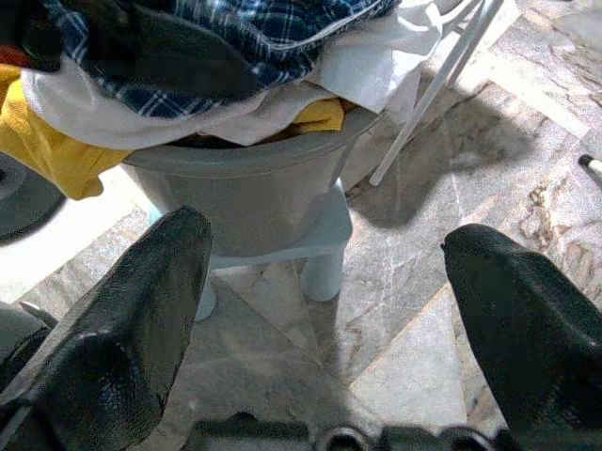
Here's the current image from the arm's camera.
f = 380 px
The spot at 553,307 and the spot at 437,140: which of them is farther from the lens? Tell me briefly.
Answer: I think the spot at 437,140.
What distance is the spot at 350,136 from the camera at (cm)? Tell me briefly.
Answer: It's 25.9 cm away.
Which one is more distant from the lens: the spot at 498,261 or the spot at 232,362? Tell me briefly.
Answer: The spot at 232,362.
